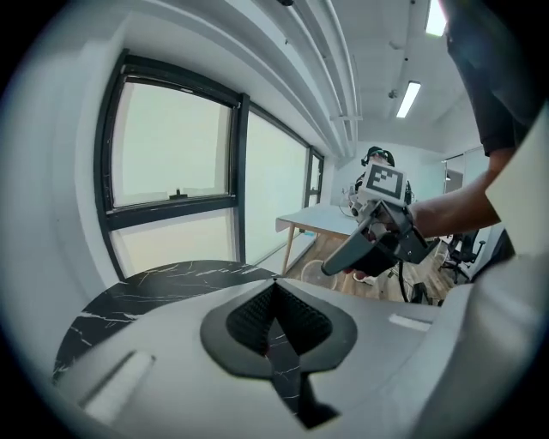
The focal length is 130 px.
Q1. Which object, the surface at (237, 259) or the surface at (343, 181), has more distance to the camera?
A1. the surface at (343, 181)

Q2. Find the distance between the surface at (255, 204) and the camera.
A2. 1.325 meters

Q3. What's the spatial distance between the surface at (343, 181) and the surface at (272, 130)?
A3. 2.925 meters

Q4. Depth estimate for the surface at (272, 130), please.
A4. 1.318 meters

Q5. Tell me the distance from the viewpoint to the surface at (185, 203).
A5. 0.717 meters

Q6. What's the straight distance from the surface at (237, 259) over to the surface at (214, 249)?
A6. 0.254 meters

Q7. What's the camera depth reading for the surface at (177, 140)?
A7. 0.621 meters

